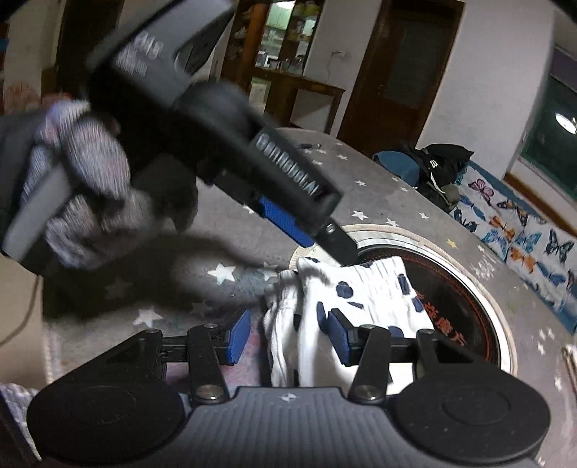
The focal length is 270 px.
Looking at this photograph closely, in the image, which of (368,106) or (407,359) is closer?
(407,359)

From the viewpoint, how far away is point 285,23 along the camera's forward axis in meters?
2.89

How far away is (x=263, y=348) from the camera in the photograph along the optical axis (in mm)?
177

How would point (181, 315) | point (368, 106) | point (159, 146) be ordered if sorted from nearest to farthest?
point (159, 146), point (181, 315), point (368, 106)

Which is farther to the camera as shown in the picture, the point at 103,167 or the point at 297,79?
the point at 297,79

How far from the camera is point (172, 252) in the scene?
0.22 m

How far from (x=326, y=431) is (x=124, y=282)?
198 mm

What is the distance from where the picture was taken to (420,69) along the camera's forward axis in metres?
1.82

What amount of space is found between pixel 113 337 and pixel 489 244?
1.82 meters

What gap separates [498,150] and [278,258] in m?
2.18

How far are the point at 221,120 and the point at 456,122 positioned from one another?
7.677 feet

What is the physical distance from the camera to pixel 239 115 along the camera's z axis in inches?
3.49

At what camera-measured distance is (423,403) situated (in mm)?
46

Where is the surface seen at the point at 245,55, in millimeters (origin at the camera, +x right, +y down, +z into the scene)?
(-624, -2868, 3179)

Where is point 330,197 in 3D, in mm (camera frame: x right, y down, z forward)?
(19, -23, 118)

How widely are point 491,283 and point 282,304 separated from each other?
1.222 ft

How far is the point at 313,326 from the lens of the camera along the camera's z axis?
0.15 meters

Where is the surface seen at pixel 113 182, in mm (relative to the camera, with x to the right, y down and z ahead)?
(-68, -26, 86)

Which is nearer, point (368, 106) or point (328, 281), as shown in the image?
point (328, 281)

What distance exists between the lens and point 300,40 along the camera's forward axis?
2631 millimetres

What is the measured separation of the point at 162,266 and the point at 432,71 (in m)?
2.60

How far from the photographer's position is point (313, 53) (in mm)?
2555

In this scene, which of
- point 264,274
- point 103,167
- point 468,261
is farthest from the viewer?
point 468,261
